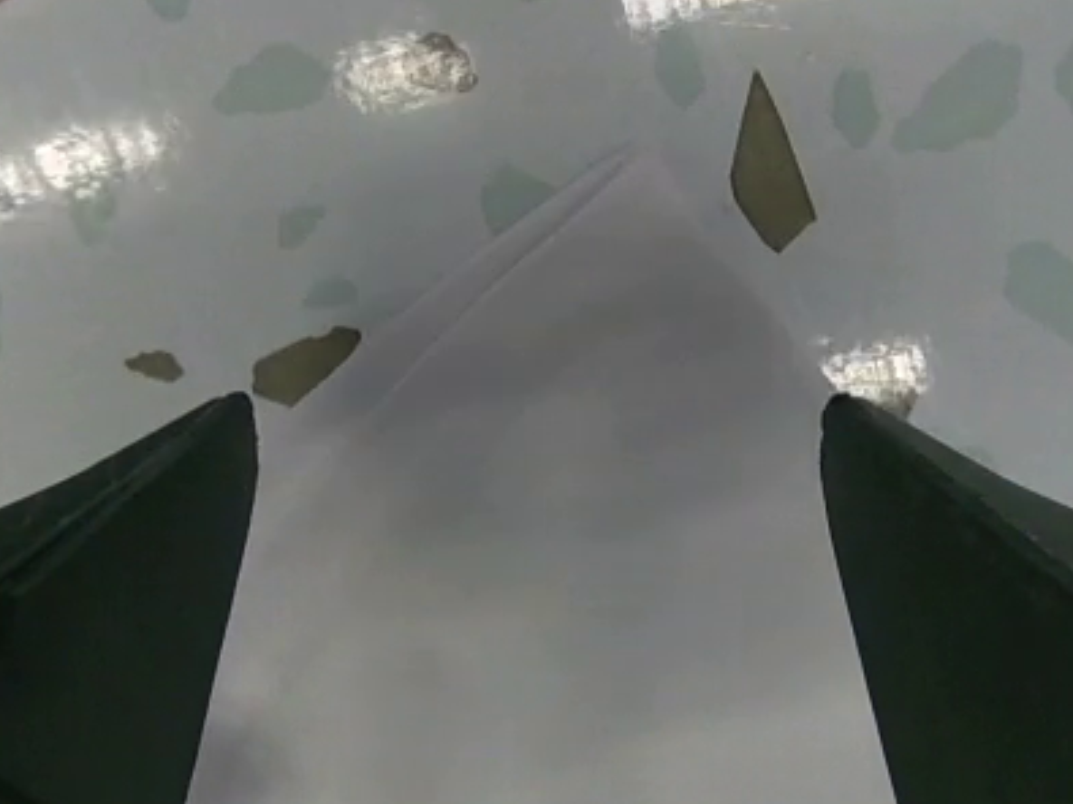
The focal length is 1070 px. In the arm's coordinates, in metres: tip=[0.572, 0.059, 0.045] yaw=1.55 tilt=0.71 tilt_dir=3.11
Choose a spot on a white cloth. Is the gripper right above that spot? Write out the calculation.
White cloth: at (539, 688)
Where the gripper would land: (535, 385)
Offset right in the image ≈ 0.000 m
Offset up in the image ≈ -0.055 m
Image right, in the arm's axes = (cos(yaw), sin(yaw)) = (cos(1.55), sin(1.55)) = (0.021, 1.000)
Image up, in the arm's axes = (-sin(yaw), cos(yaw)) = (-1.000, 0.021)
Move = offset right × image right + offset up × image up = 0.000 × (0.021, 1.000) + (-0.055) × (-1.000, 0.021) = (0.055, -0.001) m
Goal = tip + move = (0.572, 0.059) + (0.055, -0.001) = (0.627, 0.058) m
Length of the move = √(0.055² + (-0.001)²) = 0.055 m
Lined up (within 0.02 m)? 0.055 ≥ 0.02, so no
